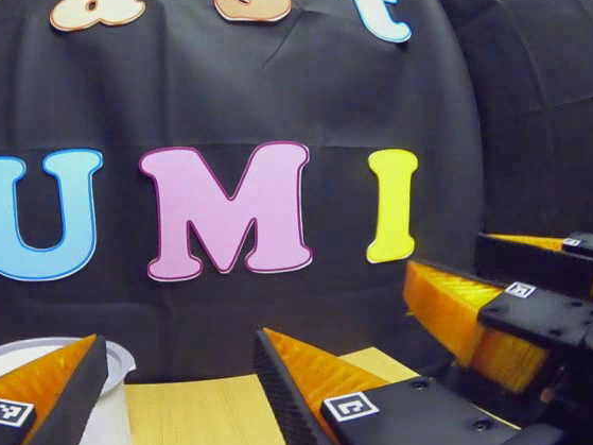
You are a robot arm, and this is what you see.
Q: Taking depth into account, what's the distance between pixel <177, 273> and pixel <284, 147> (inches)? Roughly is fine. Digits only.
A: 11
Q: How much distance separates the camera from pixel <208, 163> (inches)? Roughly is fine. Digits only.
A: 19
Q: Tell me the distance between the camera and pixel <347, 244>. [inches] Roughly is fine. Digits only.
A: 24
Q: Looking at this photo, what's the depth of pixel <177, 273> (inches)? Roughly is fine. Digits only.
A: 19
Q: When you look at this photo, can you tell me which of the two, pixel <284, 147> or pixel <464, 193>, is positioned farther away from the camera that took it?
A: pixel <464, 193>
Q: Checking: how far is pixel <348, 257> from my camera right now (inches)? Roughly is fine. Digits only.
A: 24
Q: Depth of pixel <17, 238> from the viewer (inches)? Roughly is fine. Digits only.
A: 16
